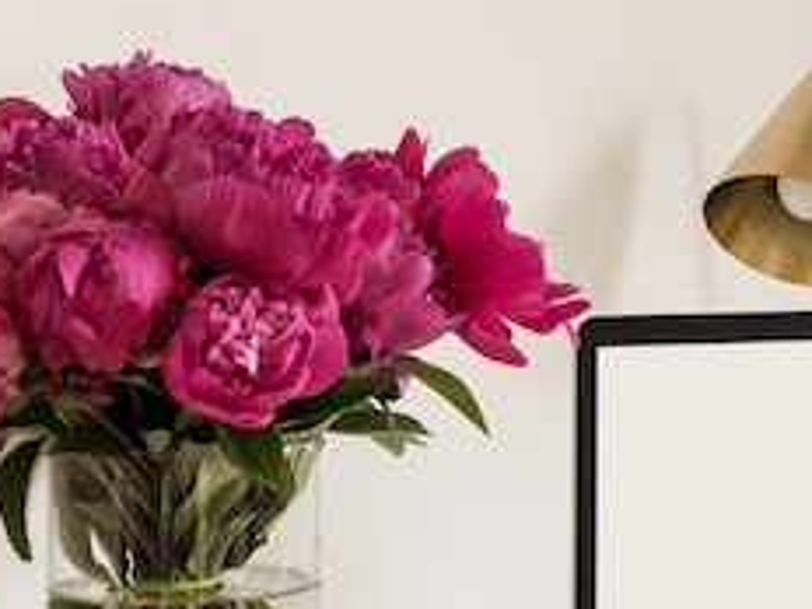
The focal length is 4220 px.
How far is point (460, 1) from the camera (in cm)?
231.6
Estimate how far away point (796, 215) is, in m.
2.47
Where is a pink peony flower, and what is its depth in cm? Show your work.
Location: (257, 201)
Edges: (145, 148), (369, 250)
Size in pixels = √((369 − 145)² + (250 − 148)²) = 246 px
True size ≈ 10.9 cm
Distance = focal length × true size / size in pixels = 4220 × 10.9 / 246 = 187.0 cm
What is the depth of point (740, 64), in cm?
254.1
